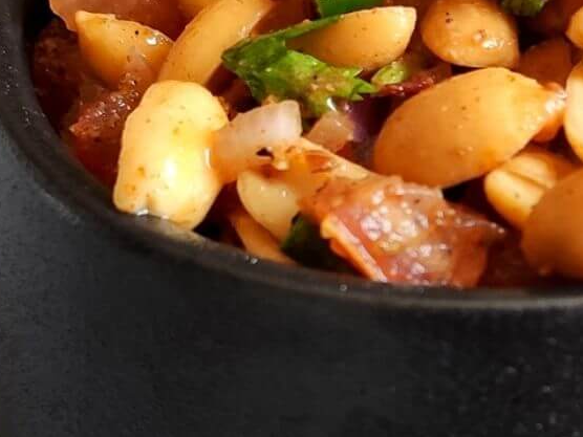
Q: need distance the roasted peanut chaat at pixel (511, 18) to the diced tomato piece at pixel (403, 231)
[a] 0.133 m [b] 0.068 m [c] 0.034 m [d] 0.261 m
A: c
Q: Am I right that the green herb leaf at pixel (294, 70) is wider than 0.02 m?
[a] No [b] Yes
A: a
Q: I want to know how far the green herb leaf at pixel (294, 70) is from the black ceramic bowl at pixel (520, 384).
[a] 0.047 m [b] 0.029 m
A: a
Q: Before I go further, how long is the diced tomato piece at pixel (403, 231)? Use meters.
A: 0.018 m
